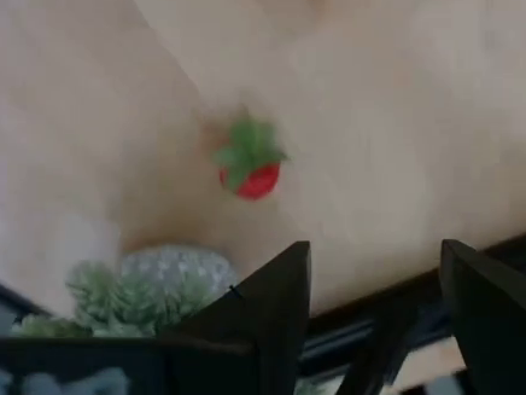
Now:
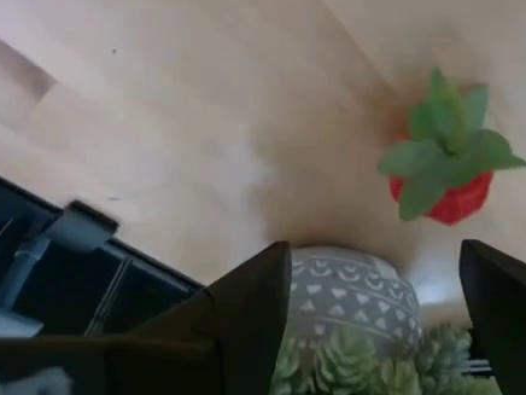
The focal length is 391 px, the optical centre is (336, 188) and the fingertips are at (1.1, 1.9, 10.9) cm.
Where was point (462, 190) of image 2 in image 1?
[259, 176]
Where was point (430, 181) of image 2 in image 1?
[241, 169]
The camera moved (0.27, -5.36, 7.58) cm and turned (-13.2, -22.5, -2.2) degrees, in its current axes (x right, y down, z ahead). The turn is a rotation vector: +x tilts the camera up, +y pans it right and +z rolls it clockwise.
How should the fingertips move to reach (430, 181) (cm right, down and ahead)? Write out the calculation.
Match in image 1: (241, 169)
Lens distortion: small
With the camera's turn undone = (241, 169) rotated by (13.2, 22.5, 2.2) degrees = (399, 75)
Parallax in y = 75 - 181 = -106 px
Pixels from centre = 75 - 188 = -113 px
Depth = (focal length · move down - pixels from centre · move ahead) / parallax = (391 · (-5.36) - (-113) · 7.58) / (-106) = (-2095.76 - (-856.54)) / (-106) = -1239.22 / (-106) = 11.7 cm
Right of the camera = (x - centre x) · depth / focal length = (430 - 336) · 11.7 / 391 = 2.8 cm
Down from the camera = (y - centre y) · depth / focal length = (181 - 188) · 11.7 / 391 = -0.2 cm
From the fingertips = (right, down, depth) - fingertips = (2.8, -0.2, 11.7) - (1.1, 1.9, 10.9) = (1.7, -2.1, 0.8) cm
Between the fingers? maybe
